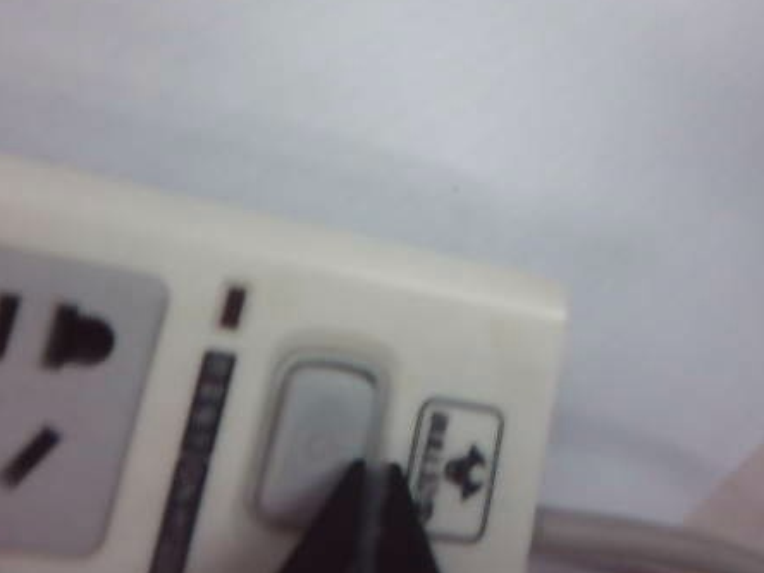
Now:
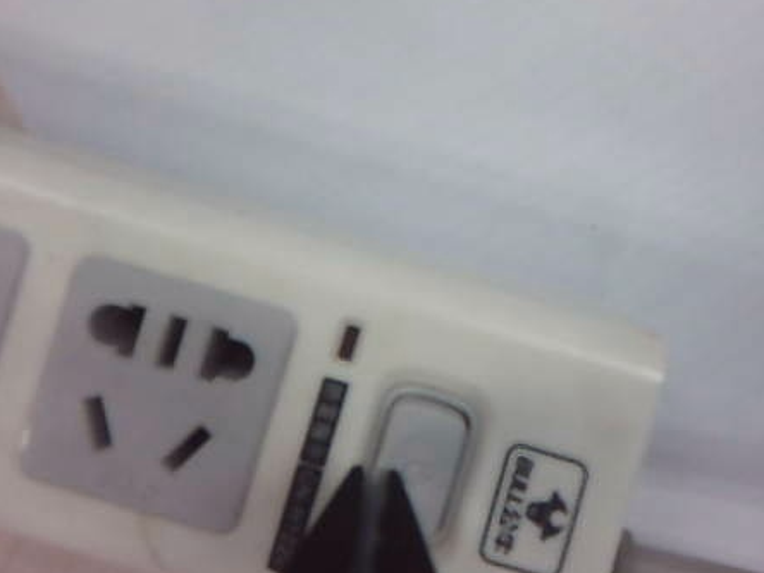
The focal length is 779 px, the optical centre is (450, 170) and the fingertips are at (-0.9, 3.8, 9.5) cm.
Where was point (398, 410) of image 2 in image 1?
[296, 380]
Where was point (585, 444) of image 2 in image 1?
[500, 391]
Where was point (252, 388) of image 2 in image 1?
[113, 373]
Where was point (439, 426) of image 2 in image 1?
[343, 392]
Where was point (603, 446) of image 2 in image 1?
[517, 391]
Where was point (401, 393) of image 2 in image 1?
[299, 360]
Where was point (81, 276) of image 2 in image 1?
out of view
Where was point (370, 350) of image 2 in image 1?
[260, 314]
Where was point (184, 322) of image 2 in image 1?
[17, 300]
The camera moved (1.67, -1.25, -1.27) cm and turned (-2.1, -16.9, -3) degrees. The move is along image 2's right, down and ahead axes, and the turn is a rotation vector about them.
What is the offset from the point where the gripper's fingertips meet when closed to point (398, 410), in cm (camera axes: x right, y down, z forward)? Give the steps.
In image 1: (296, 380)
Lens distortion: small
With the camera's turn undone = (296, 380) rotated by (2.1, 16.9, 3) degrees = (518, 344)
Parallax in x = 518 - 398 = 120 px
Pixels from centre = 518 - 450 = 68 px
Depth = (focal length * move right - pixels from centre * move ahead) / parallax = (779 * 1.67 - 68 * (-1.27)) / 120 = (1300.93 - (-86.36)) / 120 = 1387.29 / 120 = 11.6 cm
Right of the camera = (x - centre x) * depth / focal length = (398 - 450) * 11.6 / 779 = -0.8 cm
Down from the camera = (y - centre y) * depth / focal length = (410 - 170) * 11.6 / 779 = 3.6 cm
Offset = (right, down, depth) - fingertips = (-0.8, 3.6, 11.6) - (-0.9, 3.8, 9.5) = (0.1, -0.2, 2.1) cm
If I closed now, would that point be between the fingertips? no
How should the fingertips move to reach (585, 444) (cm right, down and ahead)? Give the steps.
In image 1: (500, 391)
Lens distortion: small
With the camera's turn undone = (500, 391) rotated by (2.1, 16.9, 3) degrees = (729, 382)
Parallax in x = 729 - 585 = 144 px
Pixels from centre = 729 - 450 = 279 px
Depth = (focal length * move right - pixels from centre * move ahead) / parallax = (779 * 1.67 - 279 * (-1.27)) / 144 = (1300.93 - (-354.33)) / 144 = 1655.26 / 144 = 11.5 cm
Right of the camera = (x - centre x) * depth / focal length = (585 - 450) * 11.5 / 779 = 2.0 cm
Down from the camera = (y - centre y) * depth / focal length = (444 - 170) * 11.5 / 779 = 4.0 cm
Offset = (right, down, depth) - fingertips = (2.0, 4.0, 11.5) - (-0.9, 3.8, 9.5) = (2.9, 0.2, 2.0) cm
If I closed now, would that point be between the fingertips? no
